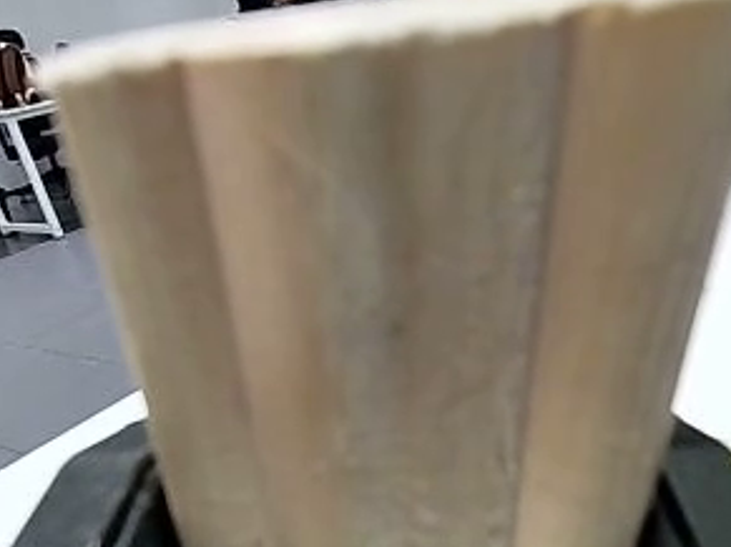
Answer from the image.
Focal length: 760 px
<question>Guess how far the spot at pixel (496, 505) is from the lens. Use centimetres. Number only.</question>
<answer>5.8</answer>
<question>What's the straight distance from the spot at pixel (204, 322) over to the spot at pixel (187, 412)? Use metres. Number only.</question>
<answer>0.008</answer>
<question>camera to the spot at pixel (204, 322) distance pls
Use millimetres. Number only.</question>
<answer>57</answer>
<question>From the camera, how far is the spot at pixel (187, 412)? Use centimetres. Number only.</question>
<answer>6.0</answer>
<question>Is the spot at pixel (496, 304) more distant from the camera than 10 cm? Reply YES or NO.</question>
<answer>NO</answer>
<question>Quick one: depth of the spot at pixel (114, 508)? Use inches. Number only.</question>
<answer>2.5</answer>
